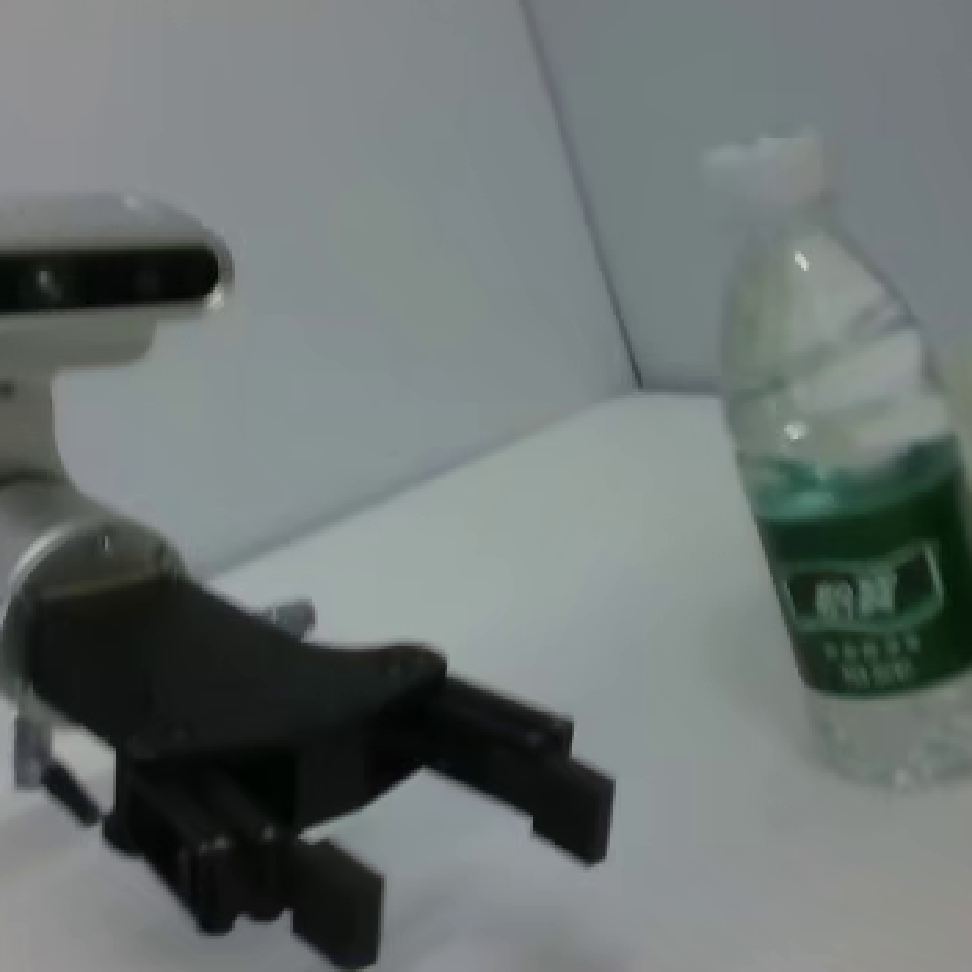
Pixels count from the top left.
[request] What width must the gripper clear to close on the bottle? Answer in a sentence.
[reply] It measures about 5.7 centimeters.
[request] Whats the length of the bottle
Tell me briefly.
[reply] close to 18.0 centimeters
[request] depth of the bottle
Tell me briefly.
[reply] Roughly 43.6 centimeters.
